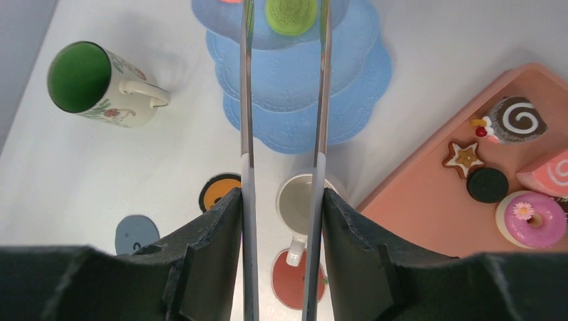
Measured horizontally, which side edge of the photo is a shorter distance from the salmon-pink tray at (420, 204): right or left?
right

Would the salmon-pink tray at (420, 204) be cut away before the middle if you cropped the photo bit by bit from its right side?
yes

